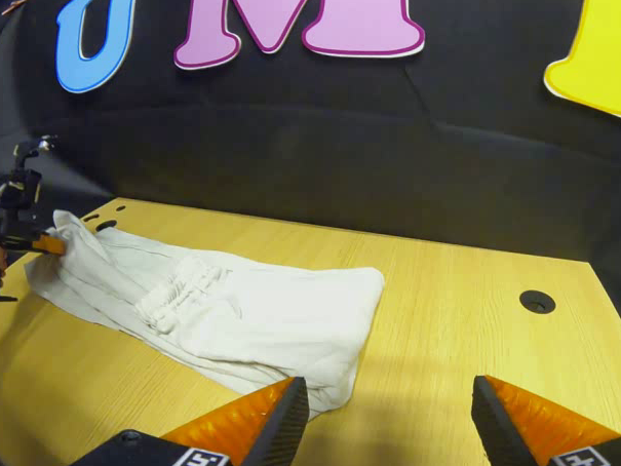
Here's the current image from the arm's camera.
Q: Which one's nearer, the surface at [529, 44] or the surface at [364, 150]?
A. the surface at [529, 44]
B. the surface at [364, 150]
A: A
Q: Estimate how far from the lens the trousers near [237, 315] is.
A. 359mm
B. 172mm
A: A
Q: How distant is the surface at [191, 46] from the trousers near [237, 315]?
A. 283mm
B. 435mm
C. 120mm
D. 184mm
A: B
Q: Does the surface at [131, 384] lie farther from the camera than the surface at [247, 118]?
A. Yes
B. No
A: B
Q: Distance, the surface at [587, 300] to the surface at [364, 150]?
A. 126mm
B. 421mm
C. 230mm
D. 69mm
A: B
